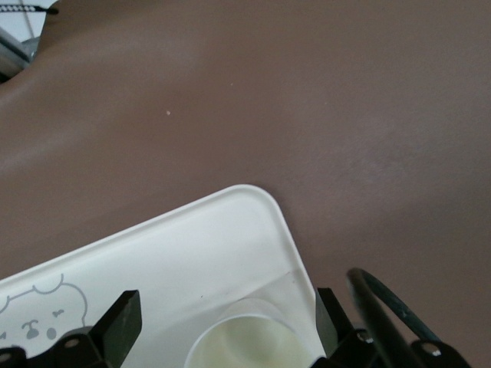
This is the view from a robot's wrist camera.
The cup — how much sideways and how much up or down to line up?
right 0.6 in and down 2.9 in
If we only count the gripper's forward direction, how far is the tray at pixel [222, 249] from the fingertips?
approx. 3.5 in
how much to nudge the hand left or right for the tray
left 0.4 in
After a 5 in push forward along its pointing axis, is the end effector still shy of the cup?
no
